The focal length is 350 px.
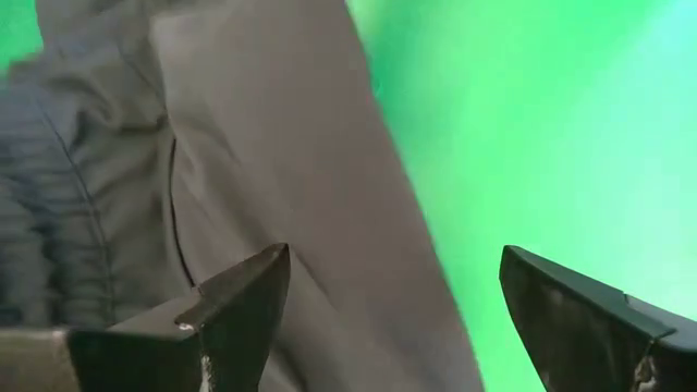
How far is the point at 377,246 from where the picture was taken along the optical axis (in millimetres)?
143

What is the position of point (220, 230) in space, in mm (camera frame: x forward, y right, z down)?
(153, -57, 13)

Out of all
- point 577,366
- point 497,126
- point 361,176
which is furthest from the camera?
point 497,126

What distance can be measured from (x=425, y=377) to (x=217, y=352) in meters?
0.104

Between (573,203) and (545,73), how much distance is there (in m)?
0.076

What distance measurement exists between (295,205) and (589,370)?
0.110m

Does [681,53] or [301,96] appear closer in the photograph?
[301,96]

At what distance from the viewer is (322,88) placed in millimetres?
144

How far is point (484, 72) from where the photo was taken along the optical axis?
0.201 m

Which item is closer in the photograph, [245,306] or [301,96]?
[245,306]

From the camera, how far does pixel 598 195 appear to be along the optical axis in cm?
18.7

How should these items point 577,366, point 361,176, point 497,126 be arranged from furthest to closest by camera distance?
point 497,126 → point 361,176 → point 577,366

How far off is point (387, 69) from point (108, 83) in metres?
0.146

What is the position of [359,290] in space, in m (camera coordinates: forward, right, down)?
(0.144, 0.003, 0.037)

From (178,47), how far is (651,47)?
258mm

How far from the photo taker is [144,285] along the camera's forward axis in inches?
6.40

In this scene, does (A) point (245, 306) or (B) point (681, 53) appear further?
(B) point (681, 53)

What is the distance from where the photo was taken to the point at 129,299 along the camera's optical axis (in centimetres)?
16.1

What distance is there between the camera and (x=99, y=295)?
6.33 inches

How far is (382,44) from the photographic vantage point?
0.670 feet

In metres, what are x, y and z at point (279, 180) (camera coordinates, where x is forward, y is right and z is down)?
(0.148, -0.030, -0.008)

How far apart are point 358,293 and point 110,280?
117mm

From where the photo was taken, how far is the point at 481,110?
0.196 m
